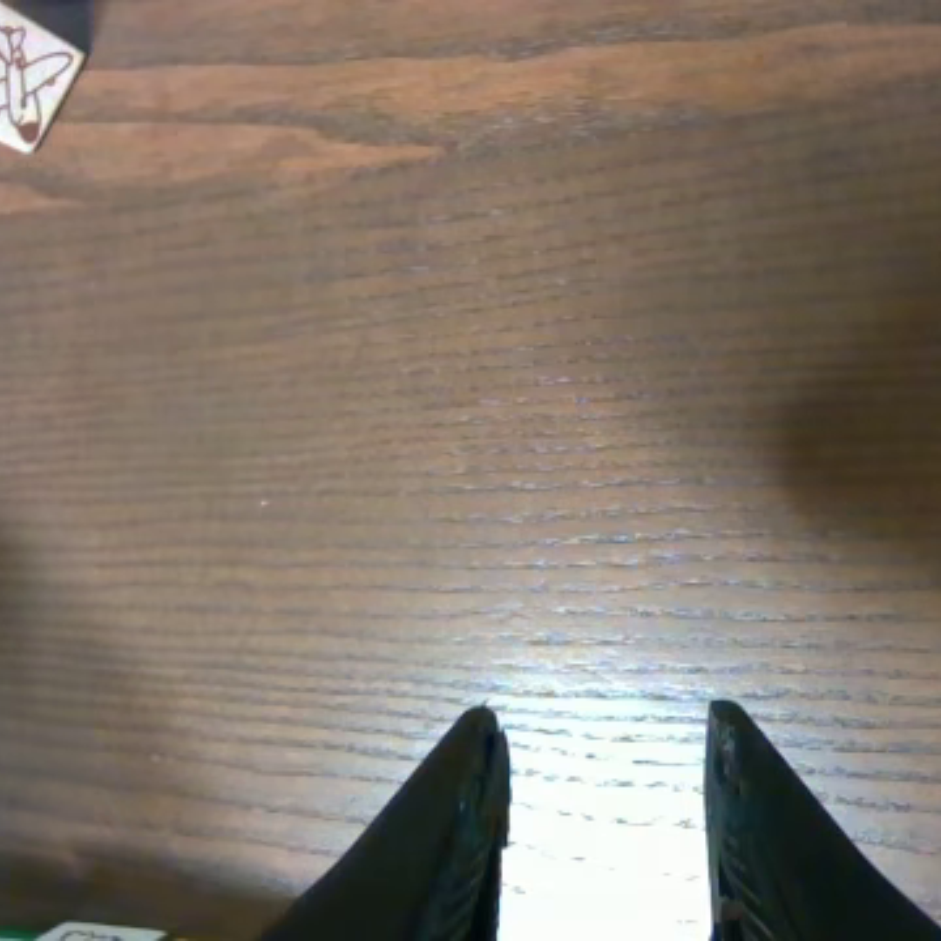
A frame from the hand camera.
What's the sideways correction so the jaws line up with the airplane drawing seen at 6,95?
The left/right gap between the gripper fingers and the airplane drawing seen at 6,95 measures 14.4 centimetres to the left.
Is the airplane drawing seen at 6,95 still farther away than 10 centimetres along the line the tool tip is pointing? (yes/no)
Yes.
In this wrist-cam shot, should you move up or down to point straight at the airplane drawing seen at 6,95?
In my own camera frame, to point at the airplane drawing seen at 6,95 I have to go up.
